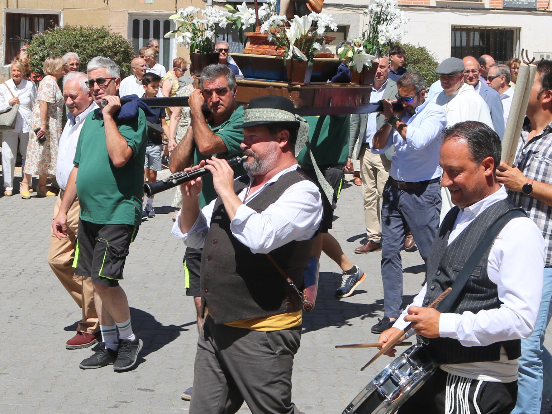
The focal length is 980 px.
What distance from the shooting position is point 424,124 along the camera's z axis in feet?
22.9

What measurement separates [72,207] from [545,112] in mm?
3448

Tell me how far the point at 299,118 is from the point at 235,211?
0.83 m

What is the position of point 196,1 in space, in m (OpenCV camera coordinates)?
(-1.81, -4.66, 22.02)

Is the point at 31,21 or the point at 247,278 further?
the point at 31,21

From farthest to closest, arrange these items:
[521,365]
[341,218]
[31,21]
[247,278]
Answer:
1. [31,21]
2. [341,218]
3. [521,365]
4. [247,278]

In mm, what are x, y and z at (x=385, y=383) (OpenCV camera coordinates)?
(386, 623, 3555)

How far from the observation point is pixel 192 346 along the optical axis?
6956 mm

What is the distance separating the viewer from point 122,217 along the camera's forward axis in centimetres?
623

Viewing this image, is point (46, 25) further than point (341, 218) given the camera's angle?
Yes

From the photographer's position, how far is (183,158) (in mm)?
5611

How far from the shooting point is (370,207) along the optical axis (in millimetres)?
10291

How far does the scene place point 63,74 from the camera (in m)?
13.1

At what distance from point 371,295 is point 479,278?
202 inches

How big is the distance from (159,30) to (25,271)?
1384cm

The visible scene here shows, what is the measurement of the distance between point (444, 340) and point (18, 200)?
11.0m

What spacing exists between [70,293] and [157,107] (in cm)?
147

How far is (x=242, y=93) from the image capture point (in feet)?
19.0

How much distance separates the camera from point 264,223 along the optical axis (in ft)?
12.4

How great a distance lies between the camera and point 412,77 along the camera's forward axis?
285 inches

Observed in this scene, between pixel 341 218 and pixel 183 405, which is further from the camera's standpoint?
pixel 341 218

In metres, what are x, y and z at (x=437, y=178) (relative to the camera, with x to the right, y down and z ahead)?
(1.17, -0.21, 7.15)

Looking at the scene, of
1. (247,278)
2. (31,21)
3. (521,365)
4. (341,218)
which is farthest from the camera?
(31,21)
